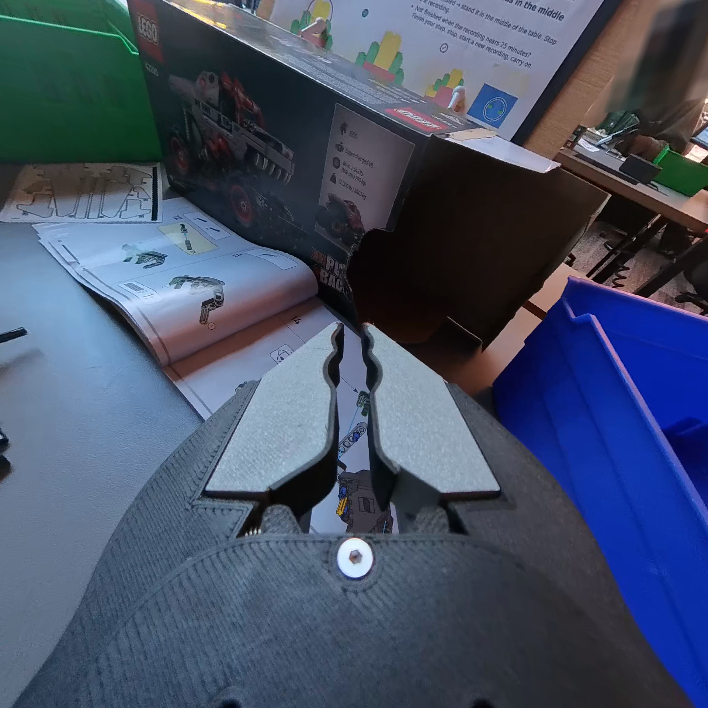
From the lens, the printed instruction sheet seen at [460, 46] is about 248mm away.
The depth at the blue bin seen at [632, 402] is 126mm.
The distance from the dark grey counter seen at [76, 440] to the lego box seen at [291, 153] is 211mm.
The lego box seen at [291, 153] and the green bin seen at [69, 88] differ in depth, and the closer of them is the lego box.
